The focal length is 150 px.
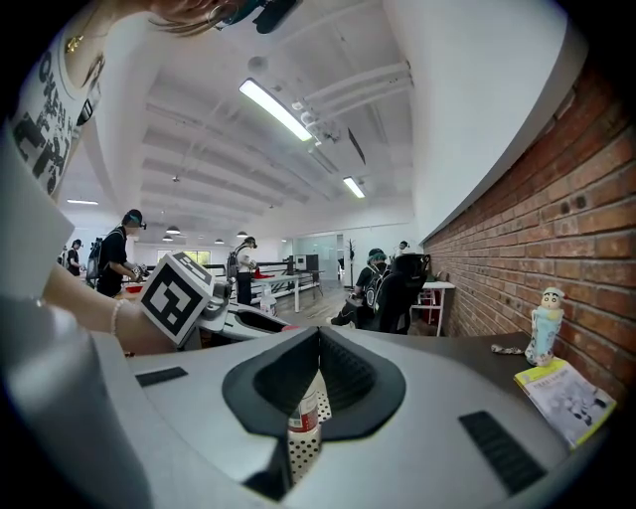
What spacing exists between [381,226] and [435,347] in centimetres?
475.2

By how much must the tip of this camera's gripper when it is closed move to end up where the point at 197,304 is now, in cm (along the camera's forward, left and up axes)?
(0.6, 10.6, 0.6)

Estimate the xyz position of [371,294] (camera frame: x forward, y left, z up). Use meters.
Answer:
(1.434, -0.526, -0.412)

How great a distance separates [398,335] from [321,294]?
4.164 meters

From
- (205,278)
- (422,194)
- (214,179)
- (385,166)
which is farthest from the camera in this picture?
(214,179)

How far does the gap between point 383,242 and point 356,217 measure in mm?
1263

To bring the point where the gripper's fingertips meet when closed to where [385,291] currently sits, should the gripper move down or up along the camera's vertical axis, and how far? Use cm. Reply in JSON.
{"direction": "down", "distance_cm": 24.9}

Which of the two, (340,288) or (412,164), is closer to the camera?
(412,164)

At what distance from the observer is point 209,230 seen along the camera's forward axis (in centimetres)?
535.0

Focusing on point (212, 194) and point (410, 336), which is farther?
point (212, 194)

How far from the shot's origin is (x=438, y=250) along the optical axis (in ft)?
6.630

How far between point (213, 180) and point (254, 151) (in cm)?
201.7

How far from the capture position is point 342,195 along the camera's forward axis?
527.0cm

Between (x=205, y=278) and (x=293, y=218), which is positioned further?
(x=293, y=218)

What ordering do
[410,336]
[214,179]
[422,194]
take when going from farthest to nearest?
[214,179]
[422,194]
[410,336]

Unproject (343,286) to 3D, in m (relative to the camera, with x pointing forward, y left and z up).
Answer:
(5.231, -0.871, -1.176)

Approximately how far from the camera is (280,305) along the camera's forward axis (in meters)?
3.589

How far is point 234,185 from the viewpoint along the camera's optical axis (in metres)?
4.235

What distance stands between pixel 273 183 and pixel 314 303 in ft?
12.573

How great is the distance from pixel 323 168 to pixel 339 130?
1841 millimetres

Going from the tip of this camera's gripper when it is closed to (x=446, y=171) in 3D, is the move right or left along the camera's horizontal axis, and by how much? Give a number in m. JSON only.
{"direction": "right", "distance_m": 1.057}

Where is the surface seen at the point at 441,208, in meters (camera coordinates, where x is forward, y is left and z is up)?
(1.247, -1.258, 0.468)

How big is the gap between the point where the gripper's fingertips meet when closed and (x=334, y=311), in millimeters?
3211

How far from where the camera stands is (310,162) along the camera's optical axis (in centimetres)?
337.2

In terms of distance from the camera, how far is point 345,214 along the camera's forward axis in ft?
17.105

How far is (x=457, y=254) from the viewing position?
121.3 cm

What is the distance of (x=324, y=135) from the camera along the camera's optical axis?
1.852m
